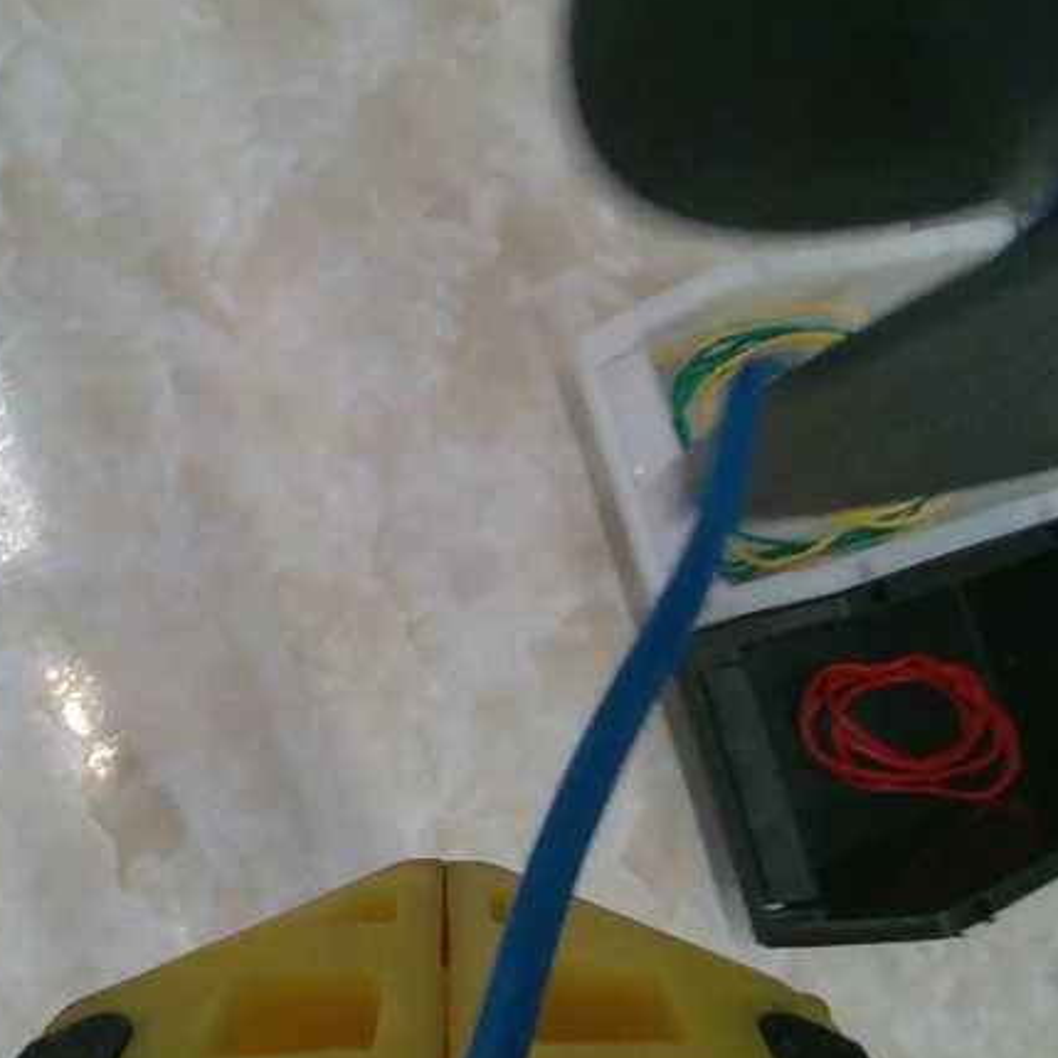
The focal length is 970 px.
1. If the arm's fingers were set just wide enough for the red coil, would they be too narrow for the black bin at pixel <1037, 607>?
yes
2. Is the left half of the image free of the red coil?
yes
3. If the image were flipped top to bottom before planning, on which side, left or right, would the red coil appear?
right
